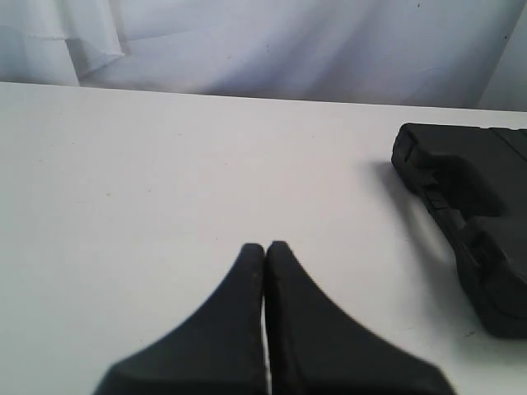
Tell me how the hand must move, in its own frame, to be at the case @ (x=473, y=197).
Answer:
Right by 20.5 centimetres; down by 8.5 centimetres; forward by 26.6 centimetres
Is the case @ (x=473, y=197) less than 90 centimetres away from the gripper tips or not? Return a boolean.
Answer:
True
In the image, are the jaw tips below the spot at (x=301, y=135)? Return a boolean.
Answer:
True
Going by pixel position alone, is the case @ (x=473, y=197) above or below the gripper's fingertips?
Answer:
Above
